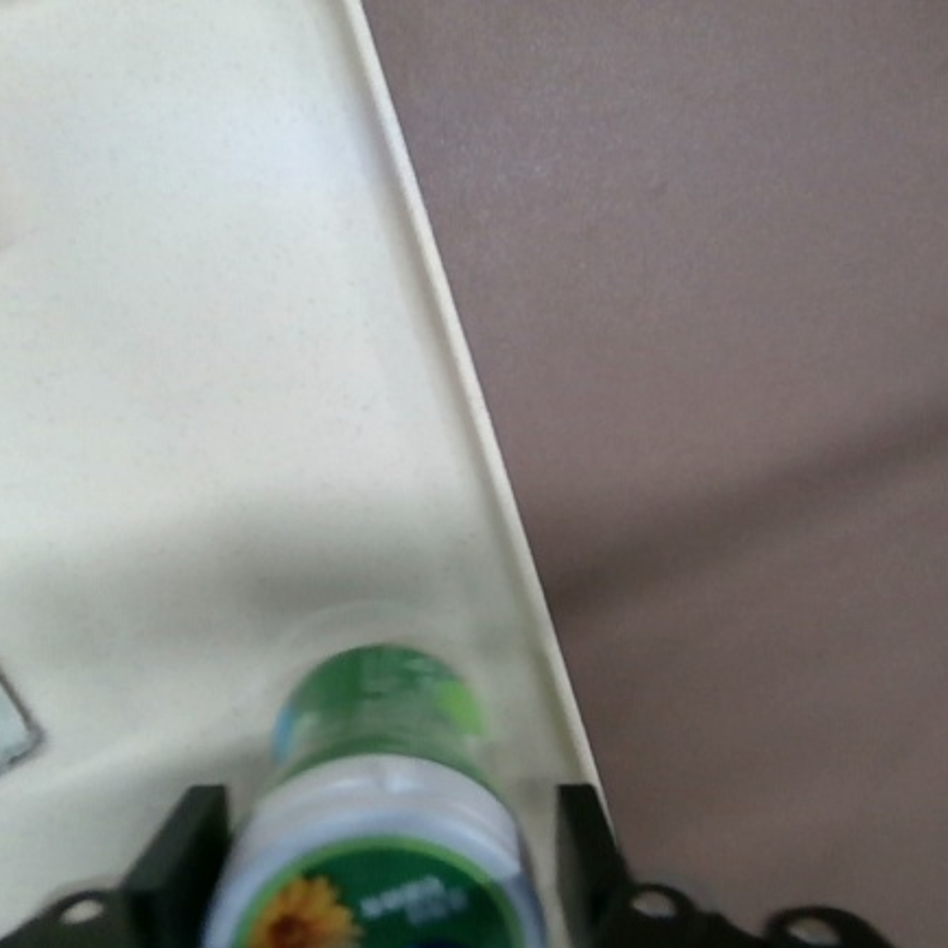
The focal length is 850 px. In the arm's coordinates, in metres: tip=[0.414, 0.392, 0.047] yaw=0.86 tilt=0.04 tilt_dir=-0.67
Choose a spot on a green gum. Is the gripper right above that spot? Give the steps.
Green gum: at (374, 874)
Going straight down, the gripper lands at: (398, 814)
Error right in the image ≈ -0.003 m
Error up in the image ≈ 0.004 m
Image right, in the arm's axes = (cos(yaw), sin(yaw)) = (cos(0.86), sin(0.86)) = (0.652, 0.758)
Image up, in the arm's axes = (-sin(yaw), cos(yaw)) = (-0.758, 0.652)
Move = error right * image right + error up * image up = -0.003 * (0.652, 0.758) + 0.004 * (-0.758, 0.652) = (-0.005, 0.000) m
New position = tip + move = (0.414, 0.392) + (-0.005, 0.000) = (0.409, 0.392) m
Distance to move = sqrt((-0.005)^2 + 0.000^2) = 0.005 m
Lined up (within 0.02 m)? 0.005 < 0.02, so yes
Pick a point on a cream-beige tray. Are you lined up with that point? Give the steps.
Cream-beige tray: at (180, 394)
Going straight down, the gripper lands at: (398, 814)
Error right in the image ≈ -0.052 m
Error up in the image ≈ 0.077 m
Image right, in the arm's axes = (cos(yaw), sin(yaw)) = (cos(0.86), sin(0.86)) = (0.652, 0.758)
Image up, in the arm's axes = (-sin(yaw), cos(yaw)) = (-0.758, 0.652)
Move = error right * image right + error up * image up = -0.052 * (0.652, 0.758) + 0.077 * (-0.758, 0.652) = (-0.092, 0.011) m
New position = tip + move = (0.414, 0.392) + (-0.092, 0.011) = (0.322, 0.403) m
Distance to move = sqrt((-0.092)^2 + 0.011^2) = 0.093 m
Lined up (within 0.02 m)? 0.093 >= 0.02, so no
